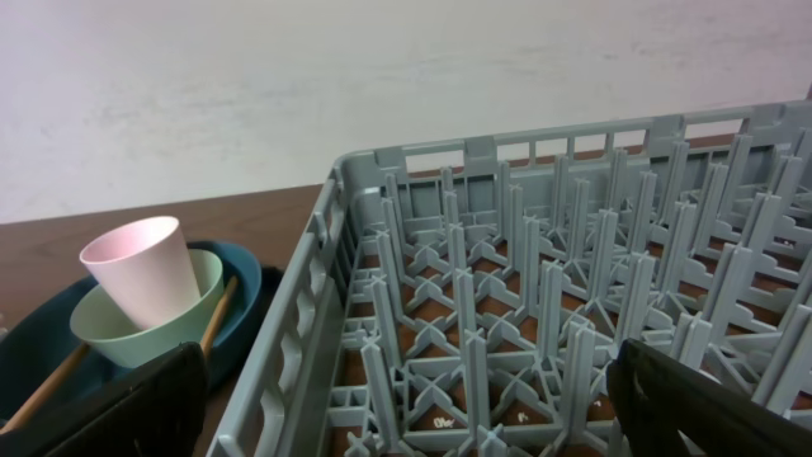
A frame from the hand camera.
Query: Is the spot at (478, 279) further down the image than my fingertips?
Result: no
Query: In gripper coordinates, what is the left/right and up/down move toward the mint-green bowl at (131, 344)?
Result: left: 20.0 centimetres and down: 13.2 centimetres
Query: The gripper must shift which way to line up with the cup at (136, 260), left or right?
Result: left
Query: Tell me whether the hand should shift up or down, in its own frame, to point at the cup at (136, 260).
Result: down
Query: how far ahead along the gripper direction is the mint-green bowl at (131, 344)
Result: roughly 16.4 centimetres
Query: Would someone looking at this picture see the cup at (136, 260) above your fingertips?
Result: yes
